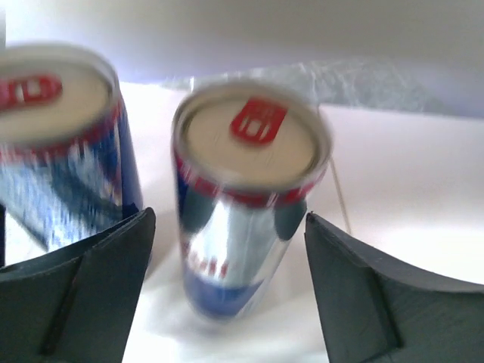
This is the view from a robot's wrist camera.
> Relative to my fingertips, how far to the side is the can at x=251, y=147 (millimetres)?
9 right
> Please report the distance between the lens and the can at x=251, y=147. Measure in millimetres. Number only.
91
